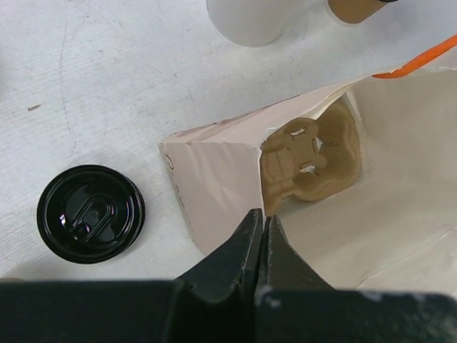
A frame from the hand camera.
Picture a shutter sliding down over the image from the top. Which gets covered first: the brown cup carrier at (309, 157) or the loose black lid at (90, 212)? the brown cup carrier
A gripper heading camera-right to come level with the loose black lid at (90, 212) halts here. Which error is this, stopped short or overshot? overshot
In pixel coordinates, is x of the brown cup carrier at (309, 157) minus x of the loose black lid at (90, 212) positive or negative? positive
